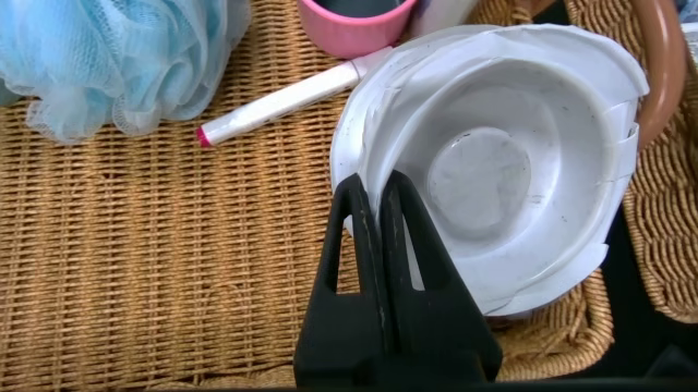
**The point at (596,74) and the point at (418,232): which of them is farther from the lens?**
point at (596,74)

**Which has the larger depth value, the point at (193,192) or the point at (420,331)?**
point at (193,192)

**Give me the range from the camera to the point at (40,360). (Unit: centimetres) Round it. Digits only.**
21

